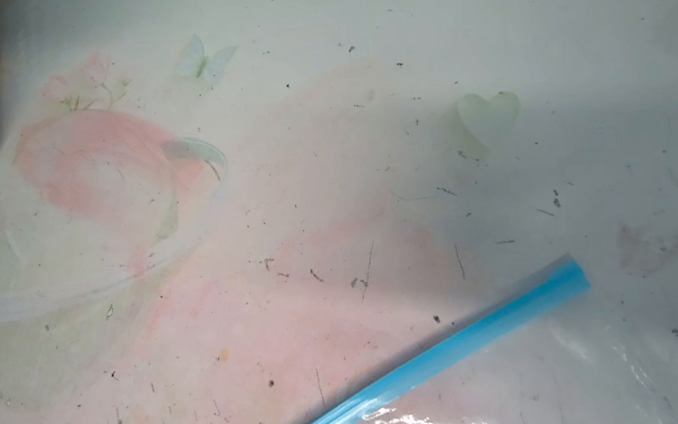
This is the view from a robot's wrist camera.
The surface at x=287, y=15 is less than 17 centimetres from camera, true? -> no
The surface at x=75, y=376 is less than 40 centimetres from camera, true? -> yes
The surface at x=372, y=2 is less than 70 centimetres from camera, true? -> yes
The surface at x=67, y=74 is less than 14 centimetres from camera, true? -> no
The surface at x=312, y=128 is less than 40 centimetres from camera, true? -> yes
